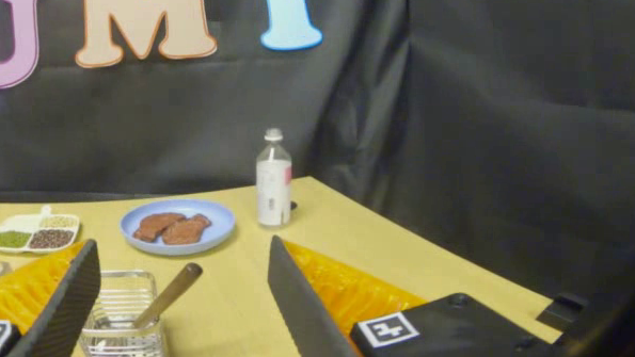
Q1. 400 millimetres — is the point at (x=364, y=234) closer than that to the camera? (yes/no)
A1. No

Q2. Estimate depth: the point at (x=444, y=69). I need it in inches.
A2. 37.5 inches from the camera.

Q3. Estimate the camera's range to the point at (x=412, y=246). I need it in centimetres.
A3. Its depth is about 58.0 centimetres.

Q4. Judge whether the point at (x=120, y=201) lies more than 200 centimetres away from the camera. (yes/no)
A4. No

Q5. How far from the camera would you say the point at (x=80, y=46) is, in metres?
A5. 0.611 metres from the camera.

